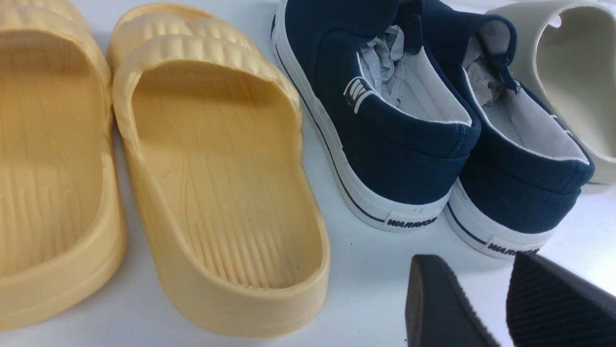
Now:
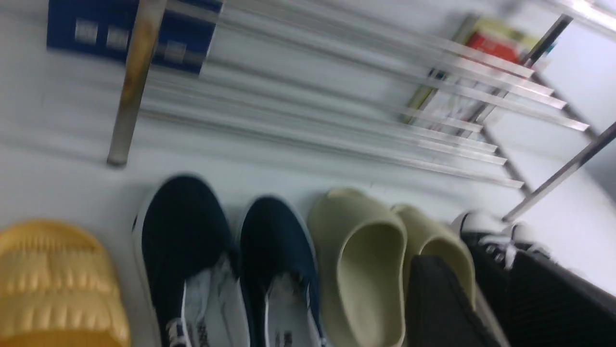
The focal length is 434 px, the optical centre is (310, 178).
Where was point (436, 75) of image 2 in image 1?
out of view
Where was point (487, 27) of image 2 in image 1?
out of view
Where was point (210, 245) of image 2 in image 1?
[381, 2]
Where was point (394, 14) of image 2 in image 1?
out of view
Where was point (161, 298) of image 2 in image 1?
[329, 66]
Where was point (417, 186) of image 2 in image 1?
hidden
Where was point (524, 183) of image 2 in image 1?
out of view
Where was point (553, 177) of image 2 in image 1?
out of view
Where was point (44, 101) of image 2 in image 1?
out of view
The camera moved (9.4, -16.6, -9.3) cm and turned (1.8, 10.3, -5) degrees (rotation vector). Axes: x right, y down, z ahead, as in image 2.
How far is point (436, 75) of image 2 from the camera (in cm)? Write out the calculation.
In image 1: out of view, so can't triangulate
Depth ≈ 76.3 cm
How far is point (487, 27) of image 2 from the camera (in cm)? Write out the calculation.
In image 1: out of view, so can't triangulate
Depth ≈ 76.0 cm
